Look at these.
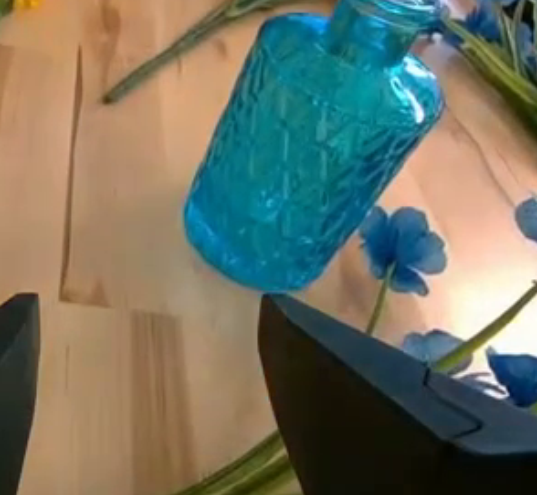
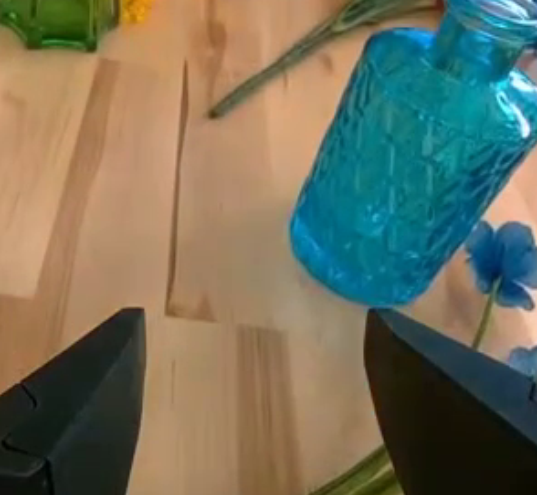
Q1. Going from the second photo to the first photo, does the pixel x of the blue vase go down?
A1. Yes.

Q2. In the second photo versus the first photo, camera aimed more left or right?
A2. Left.

